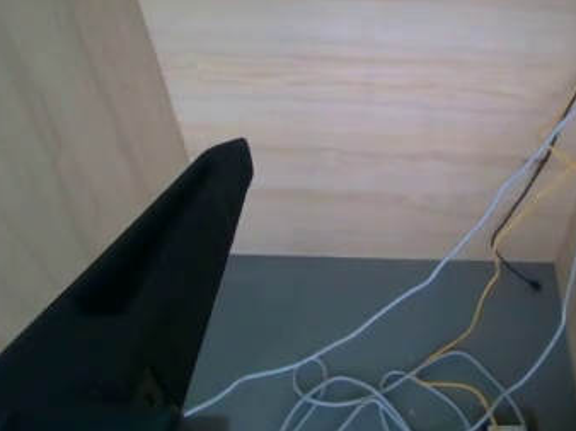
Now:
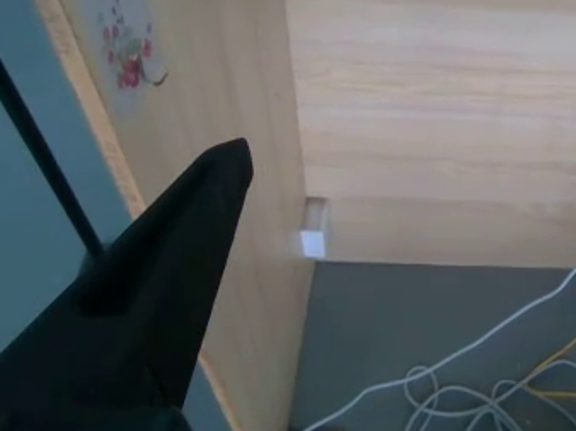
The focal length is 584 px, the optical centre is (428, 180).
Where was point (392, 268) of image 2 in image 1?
[298, 259]
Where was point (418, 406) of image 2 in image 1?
[303, 396]
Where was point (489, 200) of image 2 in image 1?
[381, 190]
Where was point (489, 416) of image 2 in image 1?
[374, 406]
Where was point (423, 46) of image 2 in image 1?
[280, 35]
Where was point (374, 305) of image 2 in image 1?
[274, 295]
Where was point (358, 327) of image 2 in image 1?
[256, 316]
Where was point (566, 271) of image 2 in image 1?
[472, 264]
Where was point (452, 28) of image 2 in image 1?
[304, 16]
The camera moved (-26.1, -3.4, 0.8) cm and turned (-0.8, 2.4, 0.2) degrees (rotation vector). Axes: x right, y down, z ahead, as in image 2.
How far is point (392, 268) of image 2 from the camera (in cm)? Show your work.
Match in image 1: (298, 259)
Lens distortion: small
With the camera's turn undone = (298, 259) rotated by (0.8, -2.4, -0.2) degrees = (273, 252)
Parallax in x = 273 - 392 = -119 px
Pixels from centre = 273 - 428 = -155 px
Depth = (focal length * move right - pixels from centre * move ahead) / parallax = (584 * (-26.1) - (-155) * 0.8) / (-119) = (-15242.4 - (-124)) / (-119) = -15118.4 / (-119) = 127.0 cm
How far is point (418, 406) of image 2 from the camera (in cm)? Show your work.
Match in image 1: (303, 396)
Lens distortion: small
With the camera's turn undone = (303, 396) rotated by (0.8, -2.4, -0.2) degrees = (279, 389)
Parallax in x = 279 - 418 = -139 px
Pixels from centre = 279 - 428 = -149 px
Depth = (focal length * move right - pixels from centre * move ahead) / parallax = (584 * (-26.1) - (-149) * 0.8) / (-139) = (-15242.4 - (-119.2)) / (-139) = -15123.2 / (-139) = 108.8 cm
